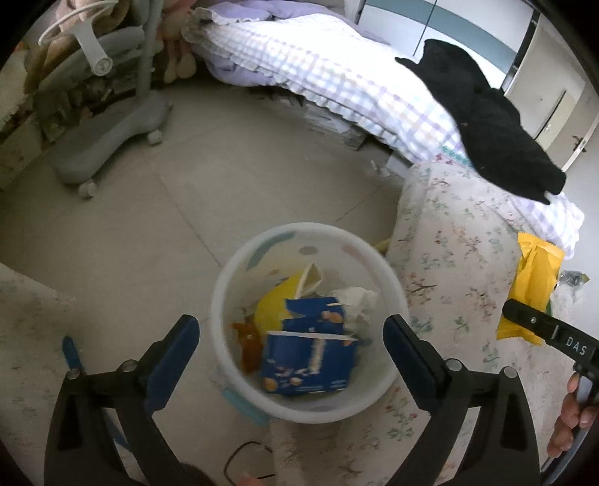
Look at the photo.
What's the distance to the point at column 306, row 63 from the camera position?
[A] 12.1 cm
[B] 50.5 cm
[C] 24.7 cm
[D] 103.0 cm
B
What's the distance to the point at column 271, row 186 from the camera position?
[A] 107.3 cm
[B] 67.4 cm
B
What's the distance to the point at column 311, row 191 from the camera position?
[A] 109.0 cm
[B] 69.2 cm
B
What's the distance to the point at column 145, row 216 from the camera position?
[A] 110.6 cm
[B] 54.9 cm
B
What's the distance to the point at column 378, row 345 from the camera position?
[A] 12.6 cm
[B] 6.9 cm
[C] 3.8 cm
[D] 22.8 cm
D
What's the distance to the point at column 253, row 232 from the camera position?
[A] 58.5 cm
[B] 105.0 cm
A
